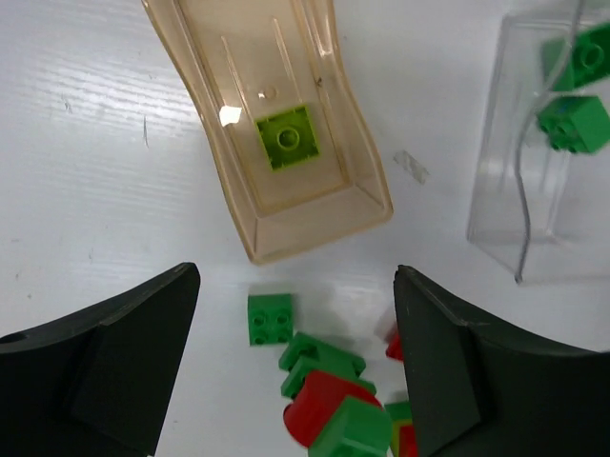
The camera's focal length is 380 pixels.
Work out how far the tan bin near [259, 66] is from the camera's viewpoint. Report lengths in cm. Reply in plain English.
Along the camera's viewing axis, the tan bin near [259, 66] is 23 cm out.
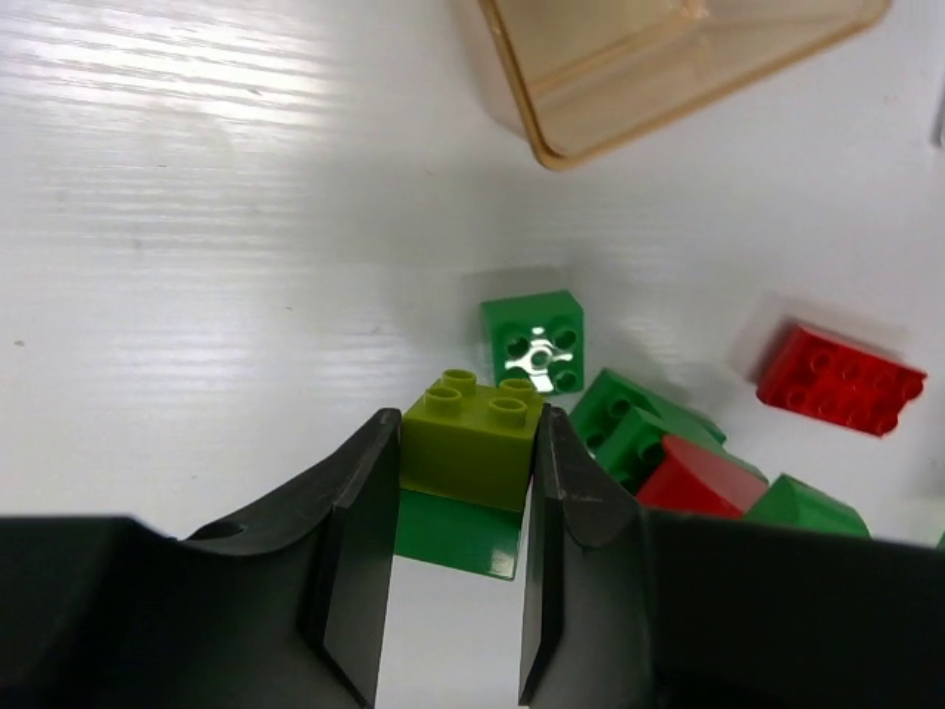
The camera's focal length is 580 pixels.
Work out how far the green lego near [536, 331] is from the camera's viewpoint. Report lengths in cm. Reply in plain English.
Along the camera's viewing axis, the green lego near [536, 331] is 19 cm out.
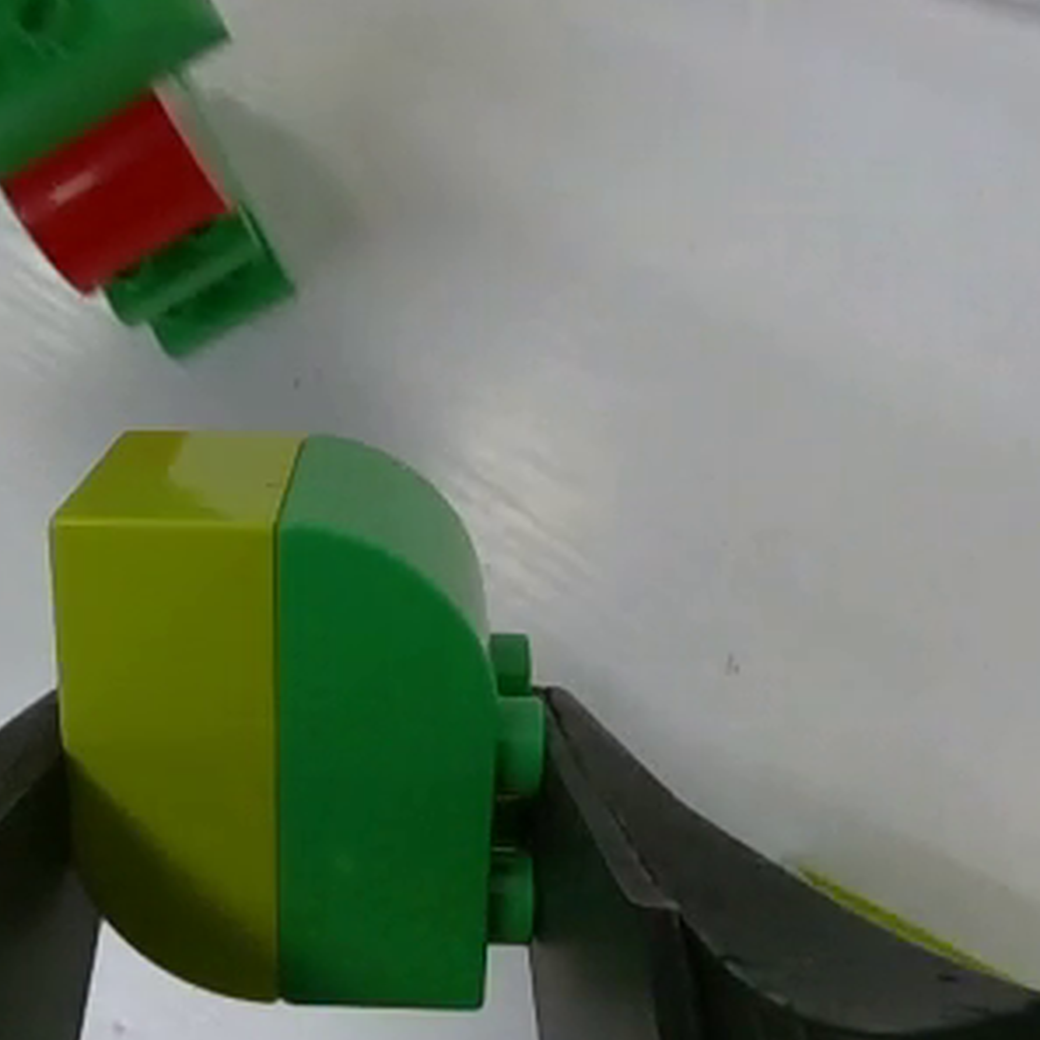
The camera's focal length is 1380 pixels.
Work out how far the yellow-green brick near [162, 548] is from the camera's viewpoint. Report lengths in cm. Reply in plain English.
Along the camera's viewing axis, the yellow-green brick near [162, 548] is 11 cm out.
